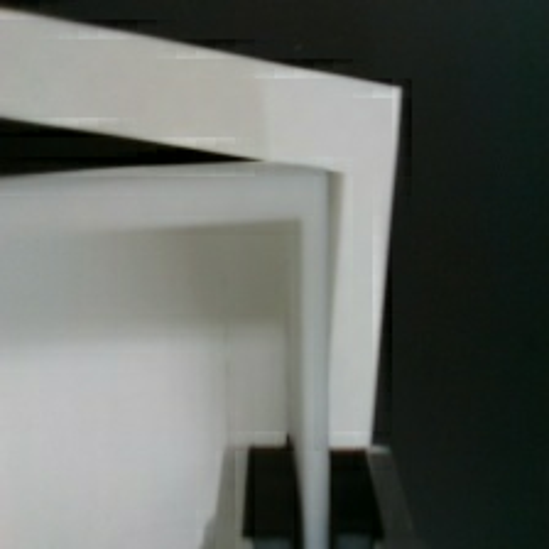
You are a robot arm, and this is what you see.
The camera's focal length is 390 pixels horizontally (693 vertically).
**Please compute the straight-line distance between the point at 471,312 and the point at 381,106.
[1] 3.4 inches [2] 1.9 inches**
1

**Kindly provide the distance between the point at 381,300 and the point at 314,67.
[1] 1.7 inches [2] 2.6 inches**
2

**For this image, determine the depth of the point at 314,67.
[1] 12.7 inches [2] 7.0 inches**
2

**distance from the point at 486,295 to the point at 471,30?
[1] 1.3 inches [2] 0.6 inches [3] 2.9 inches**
3

